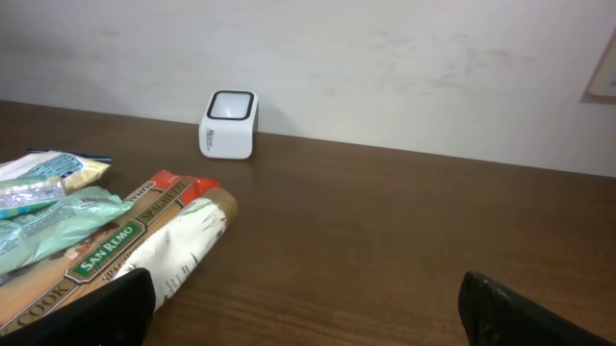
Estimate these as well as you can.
How far left or right should I steer the arm to line up with the green packet near [41, 232]? Report lengths in centimeters. Roughly is fine. Say it as you would aloud.
Twenty-four centimetres to the left.
If the end effector travels 10 centimetres straight along where it's pointed, does it stop short of the green packet near [41, 232]? Yes or no?
Yes.
